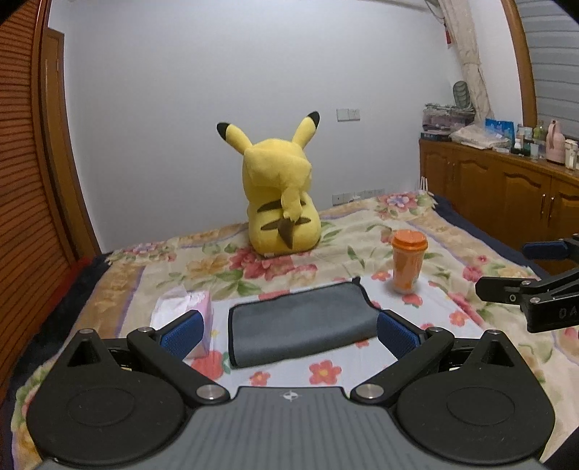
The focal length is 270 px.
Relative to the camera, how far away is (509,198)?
1.08 meters

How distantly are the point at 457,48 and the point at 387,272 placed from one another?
6.202 feet

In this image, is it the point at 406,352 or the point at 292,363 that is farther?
the point at 292,363

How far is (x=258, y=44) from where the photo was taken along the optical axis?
53.56 inches

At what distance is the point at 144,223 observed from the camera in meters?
1.71

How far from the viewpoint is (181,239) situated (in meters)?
1.05

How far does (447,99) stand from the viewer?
5.508 feet

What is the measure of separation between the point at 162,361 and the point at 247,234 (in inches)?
37.40

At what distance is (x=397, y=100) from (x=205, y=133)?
4.557 ft

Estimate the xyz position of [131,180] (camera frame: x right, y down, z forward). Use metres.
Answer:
(-1.100, -0.474, 1.564)

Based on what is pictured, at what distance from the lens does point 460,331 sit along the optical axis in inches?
17.28

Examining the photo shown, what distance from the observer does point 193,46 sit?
1.28 metres

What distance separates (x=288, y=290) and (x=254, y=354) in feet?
0.75

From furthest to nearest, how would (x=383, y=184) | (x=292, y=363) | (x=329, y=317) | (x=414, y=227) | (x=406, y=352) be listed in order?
(x=383, y=184), (x=414, y=227), (x=329, y=317), (x=292, y=363), (x=406, y=352)

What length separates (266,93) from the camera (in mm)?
1522

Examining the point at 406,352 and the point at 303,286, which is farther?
the point at 303,286

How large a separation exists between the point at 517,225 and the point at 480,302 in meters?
0.97

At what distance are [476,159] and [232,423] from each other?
1765 mm

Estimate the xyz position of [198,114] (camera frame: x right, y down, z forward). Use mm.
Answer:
(-599, -867, 1491)

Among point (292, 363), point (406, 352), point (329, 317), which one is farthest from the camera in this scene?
point (329, 317)

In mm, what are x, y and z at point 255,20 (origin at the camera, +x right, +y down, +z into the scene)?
(-241, -1514, 1273)

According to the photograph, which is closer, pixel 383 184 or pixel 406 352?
pixel 406 352

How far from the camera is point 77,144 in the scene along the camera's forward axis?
4.422ft
